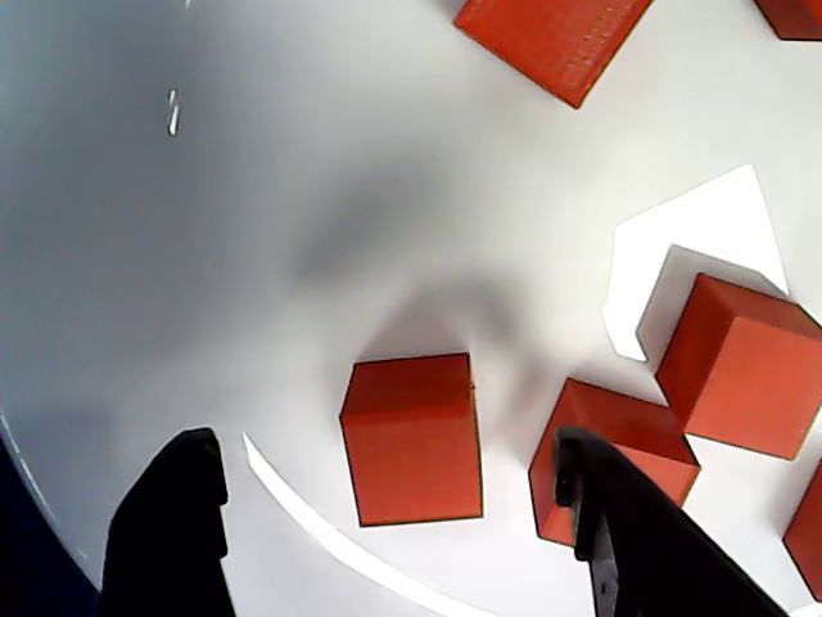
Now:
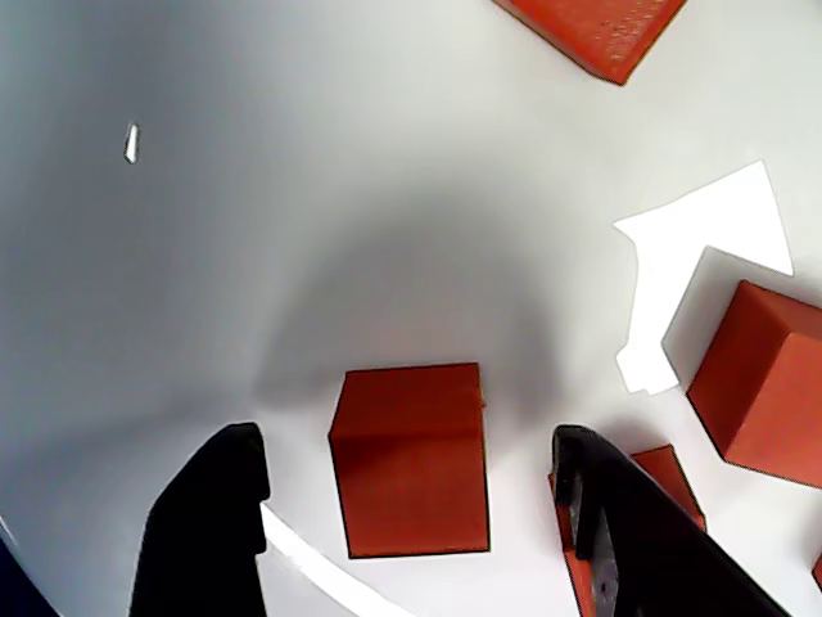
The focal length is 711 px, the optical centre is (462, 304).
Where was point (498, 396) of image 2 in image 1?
[489, 380]
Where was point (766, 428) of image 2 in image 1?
[723, 402]
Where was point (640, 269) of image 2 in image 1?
[608, 267]
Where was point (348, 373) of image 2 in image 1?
[356, 364]
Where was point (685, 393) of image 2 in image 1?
[654, 375]
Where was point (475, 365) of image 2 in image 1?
[466, 355]
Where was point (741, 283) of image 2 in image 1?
[699, 275]
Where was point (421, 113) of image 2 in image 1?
[416, 138]
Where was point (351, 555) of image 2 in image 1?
[362, 524]
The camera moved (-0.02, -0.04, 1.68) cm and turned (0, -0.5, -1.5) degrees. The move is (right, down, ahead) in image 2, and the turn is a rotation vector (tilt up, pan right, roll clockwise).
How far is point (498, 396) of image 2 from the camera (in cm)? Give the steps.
Match in image 1: (489, 380)
Lens distortion: small
With the camera's turn undone = (489, 380) rotated by (0, 0.5, 1.5) degrees = (493, 381)
Shift in y = 381 - 396 = -15 px
Pixels from centre = 381 - 304 = 77 px
Depth = (focal length * move down - pixels from centre * move ahead) / shift = (711 * (-0.04) - 77 * 1.68) / (-15) = (-28.44 - 129.36) / (-15) = -157.8 / (-15) = 10.5 cm
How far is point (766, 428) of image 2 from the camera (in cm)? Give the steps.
Match in image 1: (723, 402)
Lens distortion: too large to triangulate
Depth by eye: about 9.3 cm
